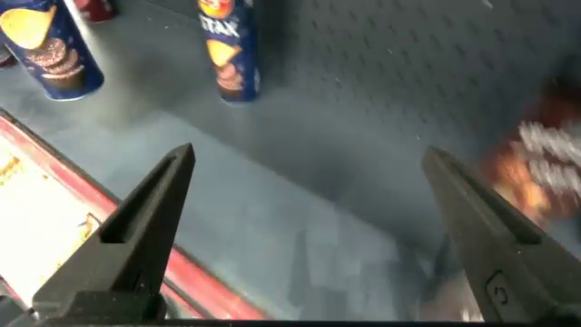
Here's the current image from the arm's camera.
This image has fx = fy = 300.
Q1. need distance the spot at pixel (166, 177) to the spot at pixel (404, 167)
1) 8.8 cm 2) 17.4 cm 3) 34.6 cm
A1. 3

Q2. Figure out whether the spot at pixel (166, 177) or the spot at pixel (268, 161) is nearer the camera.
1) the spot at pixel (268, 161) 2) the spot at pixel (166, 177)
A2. 2

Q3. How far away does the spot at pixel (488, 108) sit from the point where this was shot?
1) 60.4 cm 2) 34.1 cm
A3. 2

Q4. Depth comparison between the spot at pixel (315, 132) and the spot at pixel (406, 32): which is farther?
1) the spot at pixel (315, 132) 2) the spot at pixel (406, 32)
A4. 1

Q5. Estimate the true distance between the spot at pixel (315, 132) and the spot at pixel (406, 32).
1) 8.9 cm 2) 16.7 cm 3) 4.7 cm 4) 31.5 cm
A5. 2

